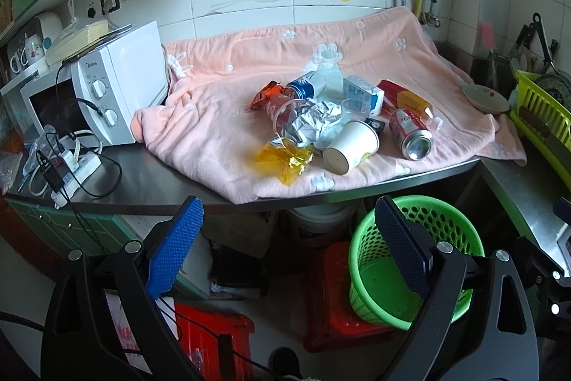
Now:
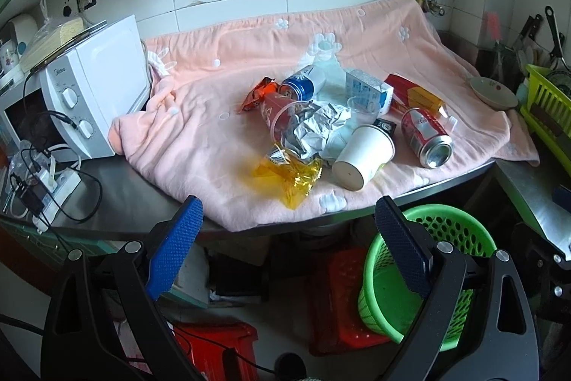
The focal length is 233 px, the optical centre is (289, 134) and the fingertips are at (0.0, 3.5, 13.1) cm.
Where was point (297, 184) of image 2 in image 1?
[292, 164]
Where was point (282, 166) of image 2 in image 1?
[280, 149]
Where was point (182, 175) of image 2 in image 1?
[196, 157]
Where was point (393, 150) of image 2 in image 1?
[377, 142]
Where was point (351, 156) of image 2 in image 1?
[339, 144]
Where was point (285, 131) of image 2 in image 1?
[286, 124]
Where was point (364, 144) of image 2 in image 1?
[351, 135]
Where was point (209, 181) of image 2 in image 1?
[219, 163]
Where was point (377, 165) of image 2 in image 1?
[362, 154]
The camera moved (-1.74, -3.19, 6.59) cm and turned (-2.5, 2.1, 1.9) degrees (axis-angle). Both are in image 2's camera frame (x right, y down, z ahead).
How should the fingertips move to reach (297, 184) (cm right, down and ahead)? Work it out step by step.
Match in image 1: (292, 164)
Lens distortion: small
Without the rotation = (292, 164) rotated by (2.5, -2.1, -1.9) degrees = (284, 154)
Parallax in y = 154 - 184 = -30 px
Pixels from centre = 154 - 134 = 20 px
Depth = (focal length · move down - pixels from centre · move ahead) / parallax = (233 · (-3.19) - 20 · 6.59) / (-30) = (-743.27 - 131.8) / (-30) = -875.07 / (-30) = 29.2 cm
Right of the camera ≈ 1.1 cm
Down from the camera ≈ 6.4 cm
From the fingertips = (right, down, depth) - fingertips = (1.1, 6.4, 29.2) - (0.0, 3.5, 13.1) = (1.1, 2.9, 16.1) cm
Between the fingers? no
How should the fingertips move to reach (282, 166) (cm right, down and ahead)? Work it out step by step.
Match in image 1: (280, 149)
Lens distortion: small
Without the rotation = (280, 149) rotated by (2.5, -2.1, -1.9) degrees = (272, 139)
Parallax in y = 139 - 166 = -27 px
Pixels from centre = 139 - 134 = 5 px
Depth = (focal length · move down - pixels from centre · move ahead) / parallax = (233 · (-3.19) - 5 · 6.59) / (-27) = (-743.27 - 32.95) / (-27) = -776.22 / (-27) = 28.7 cm
Right of the camera = (x - centre x) · depth / focal length = (282 - 289) · 28.7 / 233 = -0.9 cm
Down from the camera = (y - centre y) · depth / focal length = (166 - 134) · 28.7 / 233 = 3.9 cm
From the fingertips = (right, down, depth) - fingertips = (-0.9, 3.9, 28.7) - (0.0, 3.5, 13.1) = (-0.9, 0.4, 15.6) cm
Between the fingers? no
